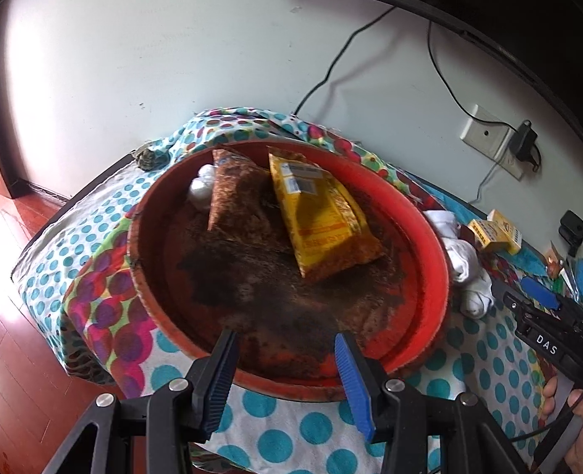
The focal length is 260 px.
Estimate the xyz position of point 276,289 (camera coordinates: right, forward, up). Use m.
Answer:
(-0.013, 0.223, -0.046)

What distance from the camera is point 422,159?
45.9 cm

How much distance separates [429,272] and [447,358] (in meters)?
0.106

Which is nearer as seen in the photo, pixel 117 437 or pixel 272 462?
pixel 117 437

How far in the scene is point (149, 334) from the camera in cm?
16.8

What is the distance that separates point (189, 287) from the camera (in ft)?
0.674

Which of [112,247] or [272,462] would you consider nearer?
[272,462]

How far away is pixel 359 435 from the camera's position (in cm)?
14.3

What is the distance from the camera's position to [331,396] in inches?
5.16

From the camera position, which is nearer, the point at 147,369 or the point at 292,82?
the point at 147,369

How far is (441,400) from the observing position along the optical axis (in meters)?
0.063

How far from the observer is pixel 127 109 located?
55.1cm

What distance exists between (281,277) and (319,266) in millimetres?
37

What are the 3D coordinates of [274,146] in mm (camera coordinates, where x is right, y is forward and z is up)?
(-23, 348, 128)

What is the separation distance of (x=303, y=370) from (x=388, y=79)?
47.6 cm

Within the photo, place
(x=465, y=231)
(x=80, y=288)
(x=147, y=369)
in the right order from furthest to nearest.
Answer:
(x=465, y=231)
(x=80, y=288)
(x=147, y=369)

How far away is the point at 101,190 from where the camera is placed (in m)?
0.484

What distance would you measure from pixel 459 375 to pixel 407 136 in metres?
0.426

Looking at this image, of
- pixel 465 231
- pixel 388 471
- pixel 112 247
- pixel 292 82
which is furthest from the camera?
pixel 292 82

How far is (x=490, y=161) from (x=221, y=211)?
0.527m

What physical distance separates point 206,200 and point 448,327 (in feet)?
0.950

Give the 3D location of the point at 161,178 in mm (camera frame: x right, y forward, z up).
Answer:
(-136, 243, 65)

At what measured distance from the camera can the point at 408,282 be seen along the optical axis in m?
0.263
